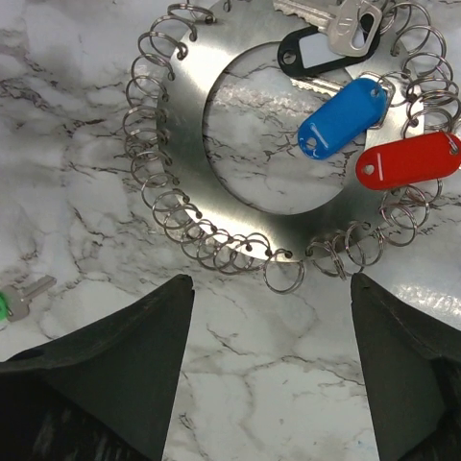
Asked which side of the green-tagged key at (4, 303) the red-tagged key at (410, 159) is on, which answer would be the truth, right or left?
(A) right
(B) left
A

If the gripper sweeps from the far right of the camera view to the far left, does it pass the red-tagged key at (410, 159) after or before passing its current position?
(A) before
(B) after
A

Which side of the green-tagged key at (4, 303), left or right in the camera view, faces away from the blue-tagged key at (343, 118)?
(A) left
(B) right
A

